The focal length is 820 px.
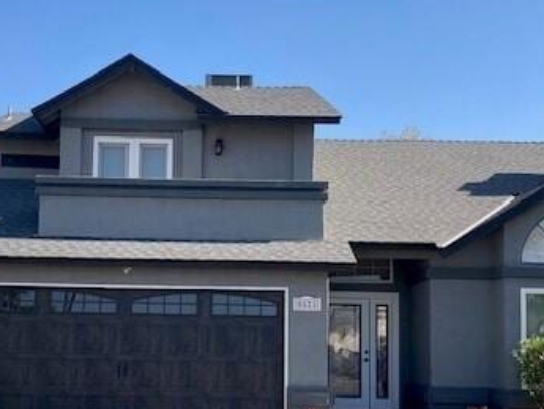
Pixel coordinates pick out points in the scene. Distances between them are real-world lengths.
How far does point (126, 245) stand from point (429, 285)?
19.3ft

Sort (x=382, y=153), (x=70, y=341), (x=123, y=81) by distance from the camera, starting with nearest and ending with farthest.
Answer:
(x=70, y=341)
(x=123, y=81)
(x=382, y=153)

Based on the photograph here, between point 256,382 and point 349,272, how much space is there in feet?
12.8

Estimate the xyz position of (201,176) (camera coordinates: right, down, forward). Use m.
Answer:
(-1.46, -0.58, 16.78)

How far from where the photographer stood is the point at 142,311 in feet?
46.9

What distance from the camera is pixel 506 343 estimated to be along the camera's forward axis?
15382 millimetres

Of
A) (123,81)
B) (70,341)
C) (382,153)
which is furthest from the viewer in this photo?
(382,153)

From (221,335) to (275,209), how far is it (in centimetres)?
269

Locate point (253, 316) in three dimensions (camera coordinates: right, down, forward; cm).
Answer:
(-34, 199, 1445)

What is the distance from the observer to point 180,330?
562 inches

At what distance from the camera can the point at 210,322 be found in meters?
14.4

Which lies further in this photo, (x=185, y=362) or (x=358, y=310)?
(x=358, y=310)

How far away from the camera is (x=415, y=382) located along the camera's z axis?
16876mm

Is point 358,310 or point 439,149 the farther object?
point 439,149

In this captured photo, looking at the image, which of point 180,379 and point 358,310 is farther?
point 358,310

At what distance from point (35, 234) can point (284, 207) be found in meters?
4.69

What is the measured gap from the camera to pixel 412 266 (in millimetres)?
17112

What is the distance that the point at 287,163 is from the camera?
1736cm

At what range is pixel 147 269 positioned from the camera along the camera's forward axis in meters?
14.3

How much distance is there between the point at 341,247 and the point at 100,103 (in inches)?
228

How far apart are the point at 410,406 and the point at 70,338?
732cm

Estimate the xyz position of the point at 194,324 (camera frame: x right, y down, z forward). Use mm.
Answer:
(-1365, 2117, 14312)

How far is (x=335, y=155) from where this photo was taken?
20.5 metres
